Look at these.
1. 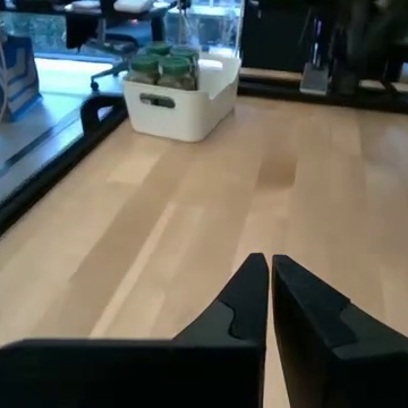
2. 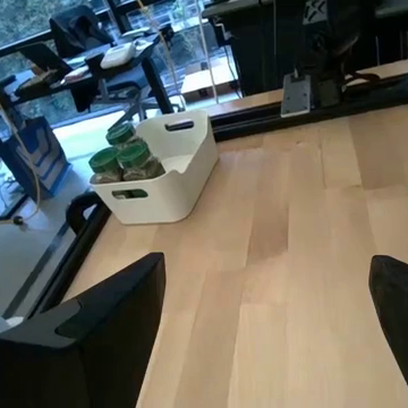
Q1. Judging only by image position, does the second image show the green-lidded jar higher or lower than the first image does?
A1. lower

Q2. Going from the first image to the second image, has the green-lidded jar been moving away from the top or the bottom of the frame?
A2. the top

